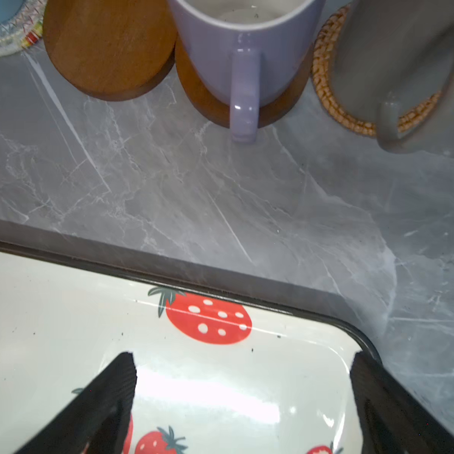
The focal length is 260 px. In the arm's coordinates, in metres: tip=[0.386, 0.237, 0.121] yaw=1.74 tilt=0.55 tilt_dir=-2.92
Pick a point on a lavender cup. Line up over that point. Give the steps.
Lavender cup: at (243, 51)
Going straight down, the gripper lands at: (248, 304)
Error right in the picture ≈ -0.001 m
Error up in the picture ≈ 0.126 m
Picture right, in the arm's axes = (cos(yaw), sin(yaw)) = (cos(1.74), sin(1.74)) = (-0.168, 0.986)
Picture up, in the arm's axes = (-sin(yaw), cos(yaw)) = (-0.986, -0.168)
Move = error right × picture right + error up × picture up = -0.001 × (-0.168, 0.986) + 0.126 × (-0.986, -0.168) = (-0.124, -0.022) m
Goal = tip + move = (0.386, 0.237) + (-0.124, -0.022) = (0.262, 0.215) m
Length of the move = √((-0.124)² + (-0.022)²) = 0.126 m
Already lined up (within 0.02 m)? 0.126 ≥ 0.02, so no
